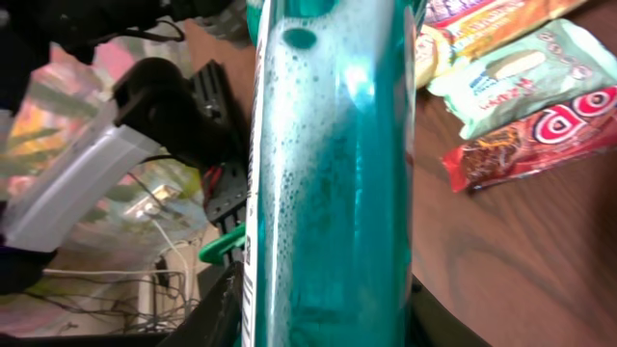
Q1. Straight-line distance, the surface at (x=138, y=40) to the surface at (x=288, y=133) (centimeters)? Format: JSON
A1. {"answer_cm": 93.3}

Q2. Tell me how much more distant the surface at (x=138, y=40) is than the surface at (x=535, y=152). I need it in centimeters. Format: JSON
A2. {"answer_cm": 56.7}

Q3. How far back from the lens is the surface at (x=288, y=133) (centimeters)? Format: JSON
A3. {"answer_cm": 6.3}

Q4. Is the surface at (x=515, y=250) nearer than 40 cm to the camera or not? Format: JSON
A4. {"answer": true}

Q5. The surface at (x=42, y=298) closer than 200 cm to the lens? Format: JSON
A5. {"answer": true}

